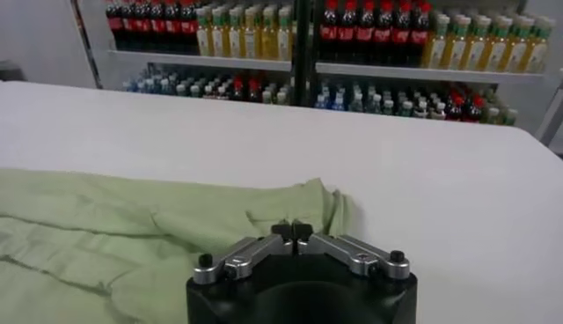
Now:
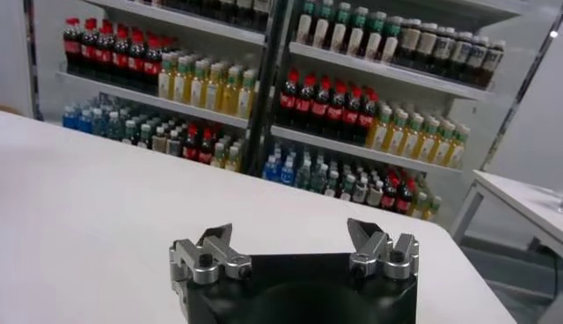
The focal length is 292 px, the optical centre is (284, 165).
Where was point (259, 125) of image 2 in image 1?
[303, 64]
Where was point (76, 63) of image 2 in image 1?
[123, 39]
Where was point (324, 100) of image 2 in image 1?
[368, 23]
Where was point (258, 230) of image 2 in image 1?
[318, 153]
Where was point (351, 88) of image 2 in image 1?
[398, 3]
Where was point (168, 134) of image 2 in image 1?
[216, 91]
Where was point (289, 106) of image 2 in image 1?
[332, 37]
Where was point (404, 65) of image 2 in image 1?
out of view
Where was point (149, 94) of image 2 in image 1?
[191, 55]
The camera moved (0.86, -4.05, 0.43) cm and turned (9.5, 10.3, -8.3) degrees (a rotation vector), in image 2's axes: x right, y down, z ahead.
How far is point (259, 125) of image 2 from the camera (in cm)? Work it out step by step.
Match in image 1: (303, 64)
Lens distortion: small
Corrected for the turn = (303, 64) rotated by (-9.5, -10.3, 8.3) degrees = (261, 116)
Parallax in y = 116 - 125 = -9 px, too small to triangulate
Estimated depth ≈ 120.9 cm
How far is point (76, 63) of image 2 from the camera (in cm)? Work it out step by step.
Match in image 1: (123, 39)
Lens distortion: small
Corrected for the turn = (123, 39) rotated by (-9.5, -10.3, 8.3) degrees = (79, 56)
Parallax in y = 56 - 63 = -7 px, too small to triangulate
Estimated depth ≈ 129.6 cm
